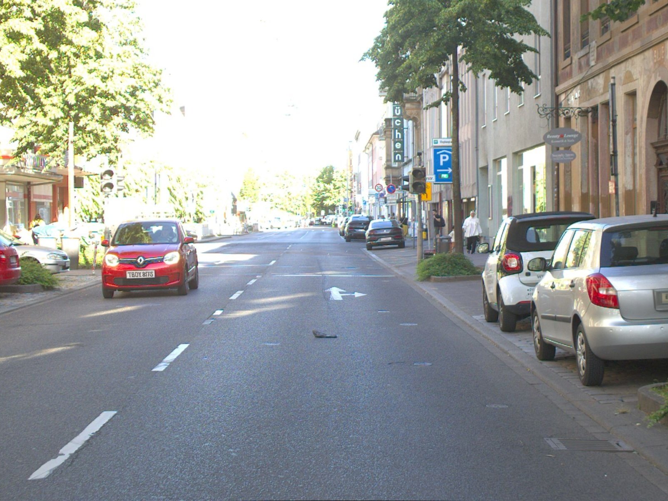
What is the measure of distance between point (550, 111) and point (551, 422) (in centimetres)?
3029

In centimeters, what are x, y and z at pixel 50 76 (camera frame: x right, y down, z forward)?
(-674, -412, 3406)

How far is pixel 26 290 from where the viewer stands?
29.7 m

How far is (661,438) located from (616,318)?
8.37 ft

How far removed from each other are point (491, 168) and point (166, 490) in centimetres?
4809

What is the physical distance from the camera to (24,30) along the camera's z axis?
2822 cm

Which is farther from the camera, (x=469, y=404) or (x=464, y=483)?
(x=469, y=404)

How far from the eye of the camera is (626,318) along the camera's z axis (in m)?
12.4

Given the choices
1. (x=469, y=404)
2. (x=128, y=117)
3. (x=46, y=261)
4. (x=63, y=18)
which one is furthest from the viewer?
(x=128, y=117)

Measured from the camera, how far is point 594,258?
42.9ft

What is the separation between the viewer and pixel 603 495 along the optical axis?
8.16 m

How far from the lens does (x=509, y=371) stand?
14547 mm

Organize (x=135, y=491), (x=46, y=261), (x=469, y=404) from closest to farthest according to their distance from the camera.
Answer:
(x=135, y=491) → (x=469, y=404) → (x=46, y=261)

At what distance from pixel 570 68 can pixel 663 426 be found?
2856 cm

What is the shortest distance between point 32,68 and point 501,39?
10075mm

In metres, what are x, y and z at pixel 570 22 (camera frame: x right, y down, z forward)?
(6.28, -6.00, 37.86)

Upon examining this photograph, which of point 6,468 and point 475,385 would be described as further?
point 475,385

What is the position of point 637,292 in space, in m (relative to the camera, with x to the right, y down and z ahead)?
(2.62, 0.36, 12.35)

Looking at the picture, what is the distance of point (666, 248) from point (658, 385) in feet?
4.12

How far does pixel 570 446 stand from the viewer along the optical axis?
32.1 feet

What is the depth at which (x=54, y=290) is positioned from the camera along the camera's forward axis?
29824 millimetres

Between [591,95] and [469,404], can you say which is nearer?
[469,404]

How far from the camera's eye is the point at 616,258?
41.1 ft
